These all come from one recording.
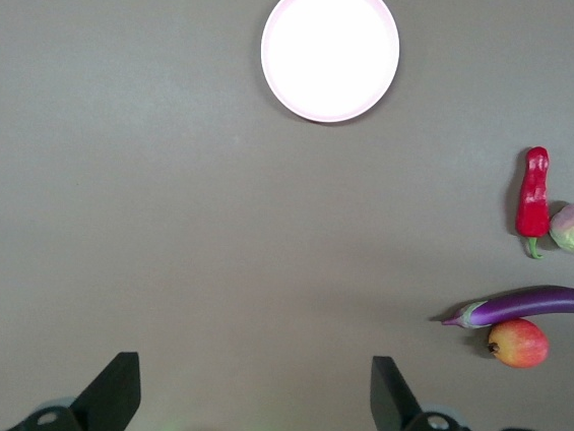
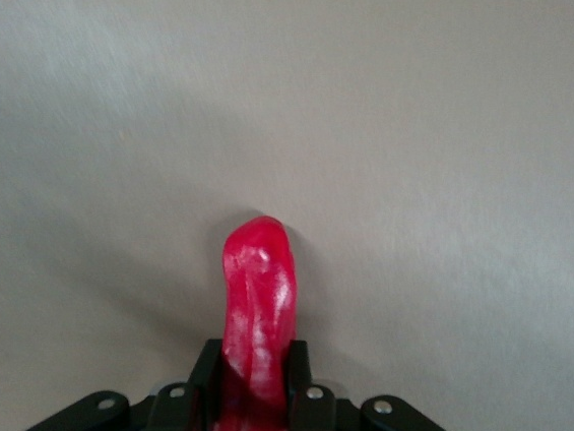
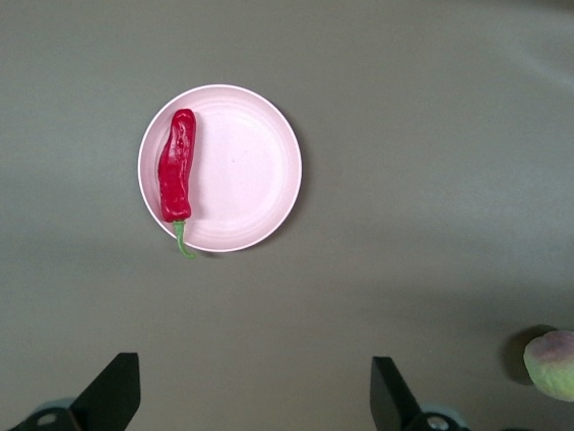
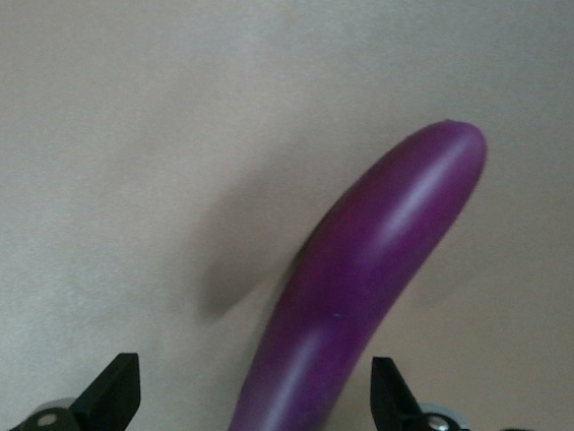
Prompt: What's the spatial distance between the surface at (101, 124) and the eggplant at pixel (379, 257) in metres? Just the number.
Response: 0.117

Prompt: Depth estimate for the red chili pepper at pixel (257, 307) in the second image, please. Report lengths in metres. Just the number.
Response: 0.133

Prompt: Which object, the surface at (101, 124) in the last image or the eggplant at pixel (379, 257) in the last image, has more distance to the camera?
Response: surface at (101, 124) in the last image

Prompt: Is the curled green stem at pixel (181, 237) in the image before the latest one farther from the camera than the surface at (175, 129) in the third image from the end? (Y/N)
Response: Y

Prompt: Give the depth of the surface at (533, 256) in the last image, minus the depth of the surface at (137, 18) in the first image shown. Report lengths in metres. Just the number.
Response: -0.421

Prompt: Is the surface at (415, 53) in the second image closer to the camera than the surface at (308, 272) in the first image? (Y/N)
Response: Y

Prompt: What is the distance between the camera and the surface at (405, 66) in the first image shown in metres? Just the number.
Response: 0.599

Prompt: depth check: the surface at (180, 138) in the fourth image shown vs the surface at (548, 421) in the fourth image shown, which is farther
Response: surface at (548, 421) in the fourth image shown

